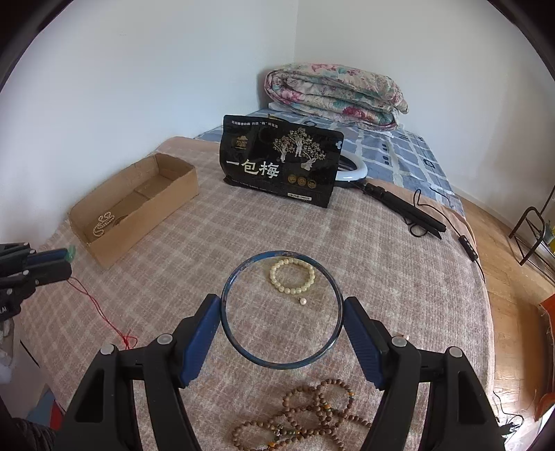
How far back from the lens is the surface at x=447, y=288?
It's roughly 27.9cm from the lens.
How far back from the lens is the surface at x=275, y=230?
It's roughly 35.0cm from the lens.
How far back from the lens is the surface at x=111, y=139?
It's roughly 40.2cm from the lens.
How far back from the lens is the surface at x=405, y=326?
It's roughly 23.9cm from the lens.
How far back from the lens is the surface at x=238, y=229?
It's roughly 34.6cm from the lens.
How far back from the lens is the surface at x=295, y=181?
It's roughly 38.5cm from the lens.
